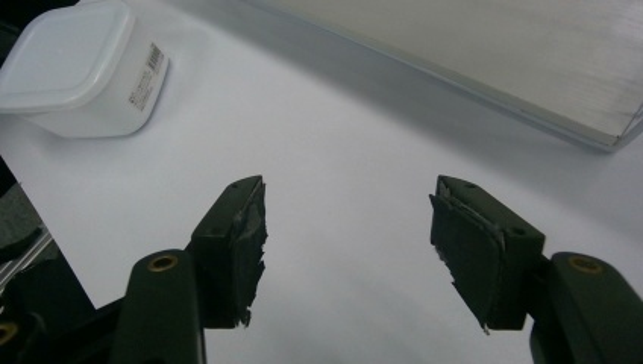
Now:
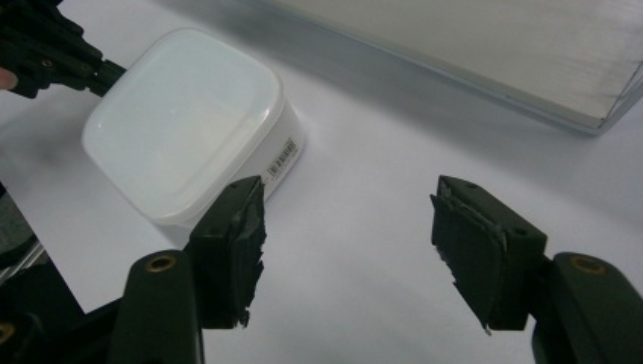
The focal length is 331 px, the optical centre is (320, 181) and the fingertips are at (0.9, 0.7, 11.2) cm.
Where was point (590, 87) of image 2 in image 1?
[606, 104]
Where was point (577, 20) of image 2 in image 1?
[592, 38]
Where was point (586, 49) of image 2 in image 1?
[601, 66]
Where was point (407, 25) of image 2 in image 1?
[418, 34]
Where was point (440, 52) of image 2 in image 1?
[452, 63]
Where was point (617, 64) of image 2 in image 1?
[634, 83]
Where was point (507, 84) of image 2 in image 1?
[521, 98]
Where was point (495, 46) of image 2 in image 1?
[509, 60]
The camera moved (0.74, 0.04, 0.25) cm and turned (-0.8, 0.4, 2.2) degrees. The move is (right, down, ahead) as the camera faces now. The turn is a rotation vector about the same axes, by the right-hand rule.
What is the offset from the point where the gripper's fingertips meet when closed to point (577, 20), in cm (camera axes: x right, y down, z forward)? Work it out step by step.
Same point in image 1: (592, 38)
Lens distortion: small
Without the rotation = (592, 38) rotated by (0.8, -0.4, -2.2) degrees = (584, 23)
Shift in x = 584 - 577 = 7 px, too small to triangulate
Depth ≈ 20.6 cm
Right of the camera = (x - centre x) * depth / focal length = (577 - 320) * 20.6 / 331 = 16.0 cm
Down from the camera = (y - centre y) * depth / focal length = (20 - 181) * 20.6 / 331 = -10.0 cm
Offset = (right, down, depth) - fingertips = (16.0, -10.0, 20.6) - (0.9, 0.7, 11.2) = (15.1, -10.7, 9.4) cm
Between the fingers? no
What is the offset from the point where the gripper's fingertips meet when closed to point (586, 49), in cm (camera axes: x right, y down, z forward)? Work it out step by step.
Same point in image 1: (601, 66)
Lens distortion: small
Without the rotation = (601, 66) rotated by (0.8, -0.4, -2.2) degrees = (594, 51)
Shift in x = 594 - 586 = 8 px, too small to triangulate
Depth ≈ 19.8 cm
Right of the camera = (x - centre x) * depth / focal length = (586 - 320) * 19.8 / 331 = 15.9 cm
Down from the camera = (y - centre y) * depth / focal length = (49 - 181) * 19.8 / 331 = -7.9 cm
Offset = (right, down, depth) - fingertips = (15.9, -7.9, 19.8) - (0.9, 0.7, 11.2) = (15.0, -8.6, 8.6) cm
Between the fingers? no
